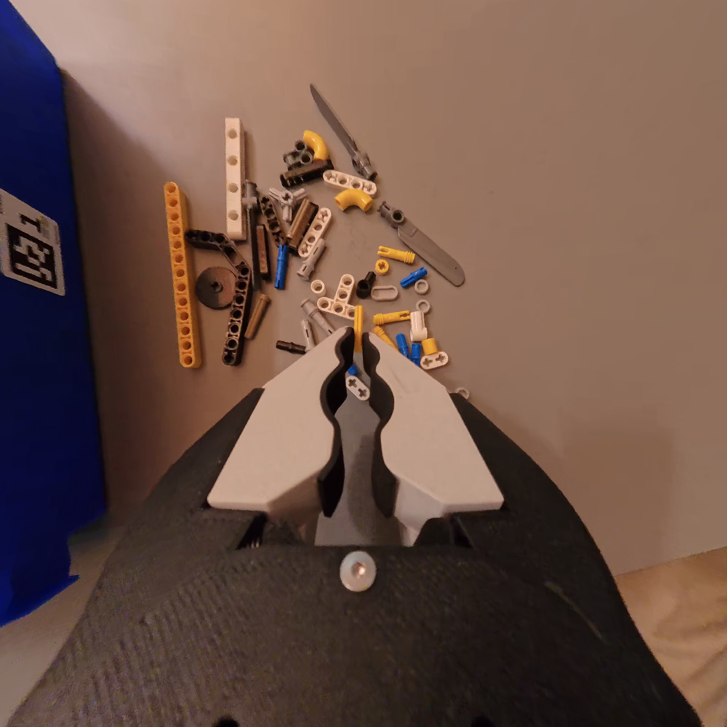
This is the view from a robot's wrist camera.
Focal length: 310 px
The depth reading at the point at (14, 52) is 0.150m.
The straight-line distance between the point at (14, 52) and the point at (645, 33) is 0.353m.
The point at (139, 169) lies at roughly 0.178m from the camera.
